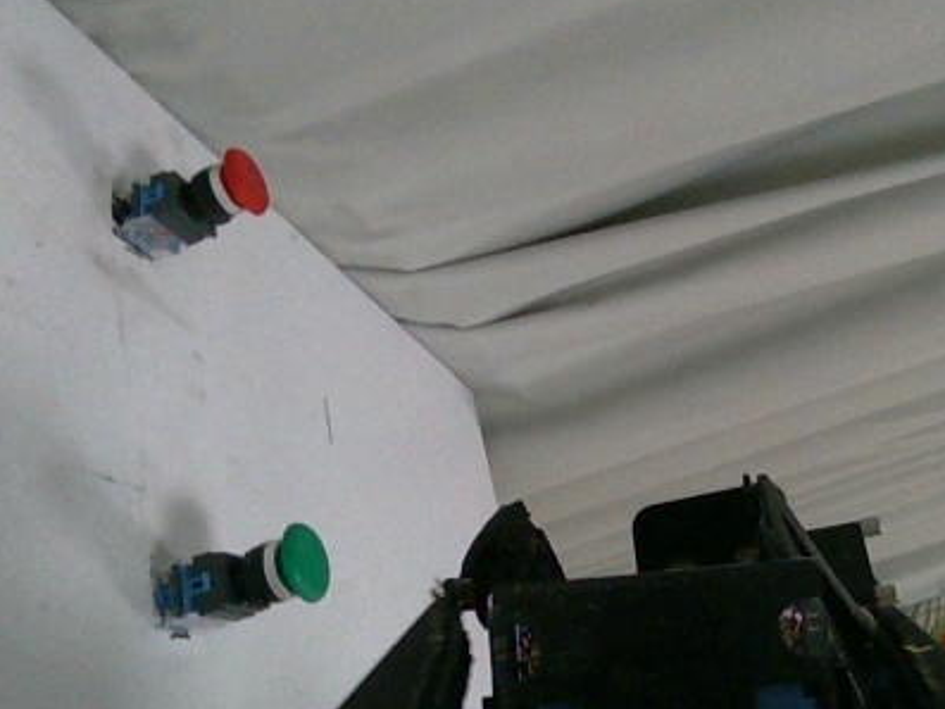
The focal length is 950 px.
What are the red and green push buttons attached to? They are attached to a white panel.
Where does the green-capped button seen at x=246, y=572 sit, left or right, with respect to the gripper? Left.
Given the gripper's current pointing direction, how far ahead of the fingertips is the green-capped button seen at x=246, y=572? Roughly 26.1 cm.
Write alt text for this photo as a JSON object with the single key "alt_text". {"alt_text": "A red button and a green button on a white panel, with grey draped fabric behind and a black gripper in the foreground."}
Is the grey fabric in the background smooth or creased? Creased, with long folds
